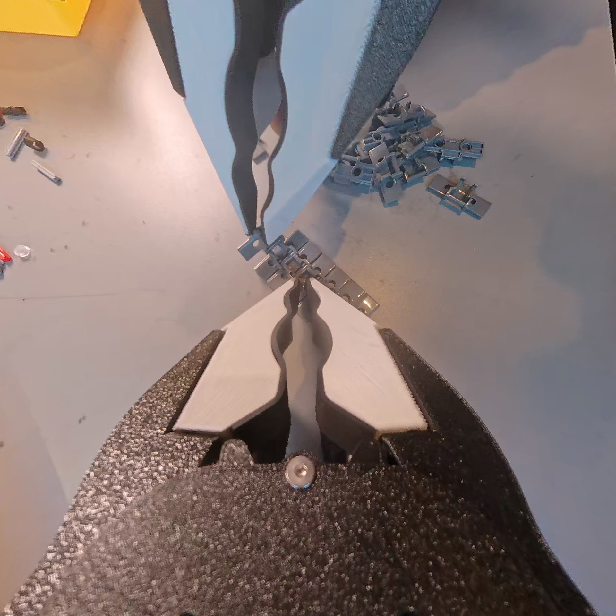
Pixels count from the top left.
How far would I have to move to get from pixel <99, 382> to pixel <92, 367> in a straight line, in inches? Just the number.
0.4
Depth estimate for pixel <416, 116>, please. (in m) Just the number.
0.164
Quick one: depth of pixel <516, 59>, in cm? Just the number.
17.8
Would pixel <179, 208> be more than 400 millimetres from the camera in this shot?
no
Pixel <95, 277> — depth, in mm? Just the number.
171
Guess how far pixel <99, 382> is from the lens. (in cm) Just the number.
15.8
